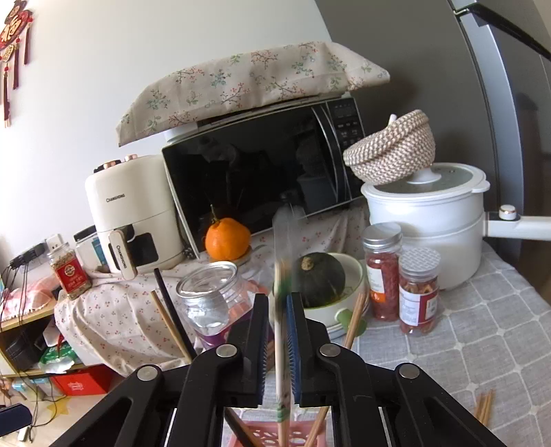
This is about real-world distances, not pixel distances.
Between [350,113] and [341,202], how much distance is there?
0.217m

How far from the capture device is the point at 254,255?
1.723ft

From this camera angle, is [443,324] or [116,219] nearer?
[443,324]

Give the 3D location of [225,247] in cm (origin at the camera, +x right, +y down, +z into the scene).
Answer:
(-8.5, 2.7, 41.5)

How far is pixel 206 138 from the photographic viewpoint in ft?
1.573

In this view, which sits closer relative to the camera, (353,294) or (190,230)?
(353,294)

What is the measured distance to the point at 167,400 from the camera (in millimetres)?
60

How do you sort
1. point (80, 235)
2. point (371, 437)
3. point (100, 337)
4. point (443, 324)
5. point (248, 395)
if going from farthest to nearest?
1. point (80, 235)
2. point (100, 337)
3. point (443, 324)
4. point (248, 395)
5. point (371, 437)

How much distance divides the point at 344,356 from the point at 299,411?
258 mm

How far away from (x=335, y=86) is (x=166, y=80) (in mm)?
361

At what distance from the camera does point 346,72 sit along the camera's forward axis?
1.573 ft

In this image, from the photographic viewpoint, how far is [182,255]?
623mm

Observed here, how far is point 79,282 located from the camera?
54.3 centimetres

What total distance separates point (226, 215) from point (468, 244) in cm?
47.2

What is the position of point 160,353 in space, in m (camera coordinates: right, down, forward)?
(-0.302, 0.316, 0.553)

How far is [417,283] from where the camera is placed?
279 mm

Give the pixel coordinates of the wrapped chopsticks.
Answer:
(282,309)

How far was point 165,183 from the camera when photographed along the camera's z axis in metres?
0.600
